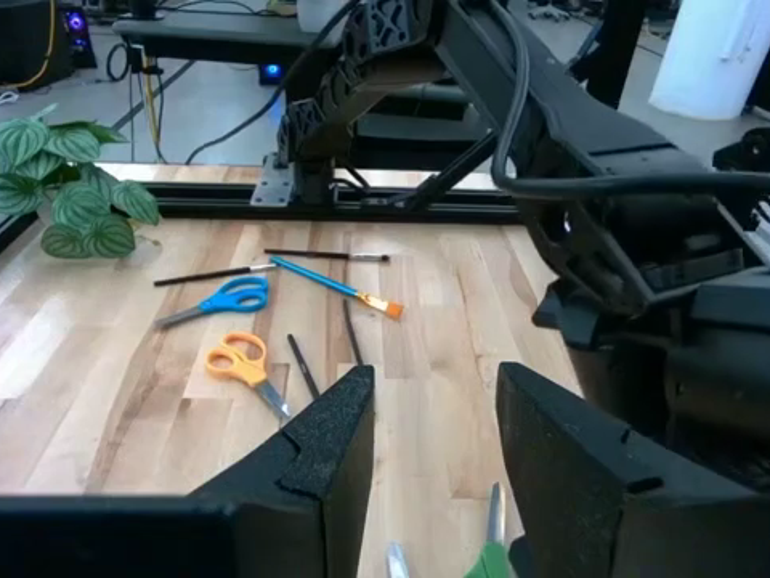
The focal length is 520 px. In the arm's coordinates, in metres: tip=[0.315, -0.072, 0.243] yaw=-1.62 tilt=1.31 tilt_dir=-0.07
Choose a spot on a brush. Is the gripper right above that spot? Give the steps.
Brush: at (392, 307)
Going straight down, the gripper lands: below the picture
Error right in the picture ≈ 0.008 m
Error up in the picture ≈ 0.366 m
Picture right, in the arm's axes = (cos(yaw), sin(yaw)) = (cos(-1.62), sin(-1.62)) = (-0.049, -0.999)
Picture up, in the arm's axes = (-sin(yaw), cos(yaw)) = (0.999, -0.049)
Move = error right · picture right + error up · picture up = 0.008 · (-0.049, -0.999) + 0.366 · (0.999, -0.049) = (0.365, -0.026) m
New position = tip + move = (0.315, -0.072) + (0.365, -0.026) = (0.680, -0.098) m
Length of the move = √(0.365² + (-0.026)²) = 0.366 m
Lined up (within 0.02 m)? 0.366 ≥ 0.02, so no
